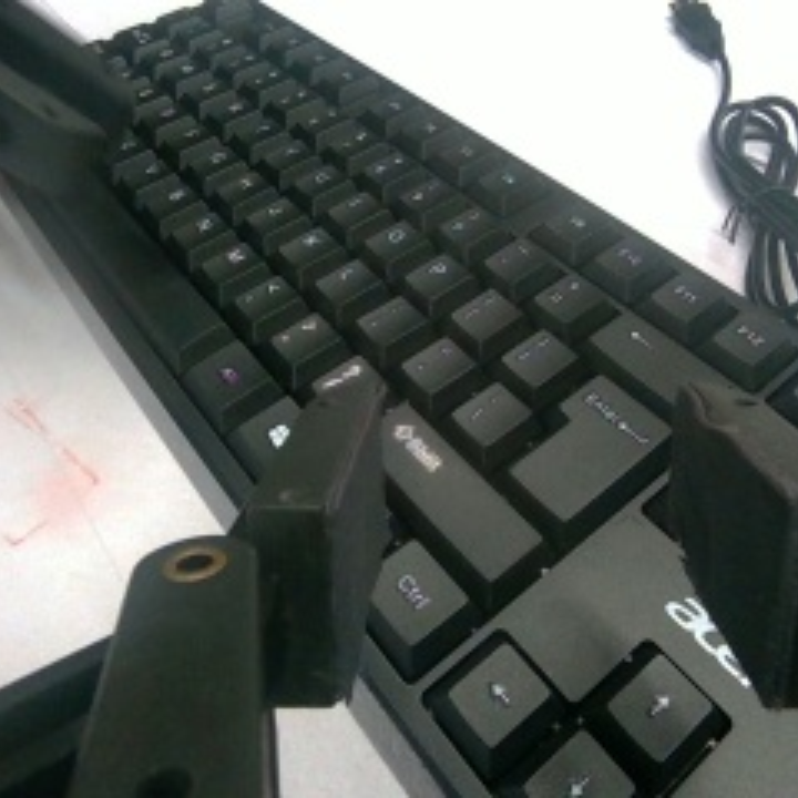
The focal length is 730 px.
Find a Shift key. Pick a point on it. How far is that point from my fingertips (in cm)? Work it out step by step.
Where the fingertips would meet: pixel (521, 440), depth ≈ 11.2 cm
Shift key: pixel (467, 523), depth ≈ 14.4 cm
Ahead = object depth − fingertip depth = 14.4 − 11.2 = 3.2 cm
Right of the fingertips ≈ -0.8 cm
Down from the fingertips ≈ 1.9 cm
Straight-line distance = √(ahead² + right² + down²) = √(3.2² + (-0.8)² + 1.9²) = 3.8 cm
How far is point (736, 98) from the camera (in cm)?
28.6
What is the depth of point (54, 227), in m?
0.22
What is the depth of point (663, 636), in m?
0.13
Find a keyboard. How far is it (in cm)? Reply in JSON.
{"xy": [307, 241], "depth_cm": 20.0}
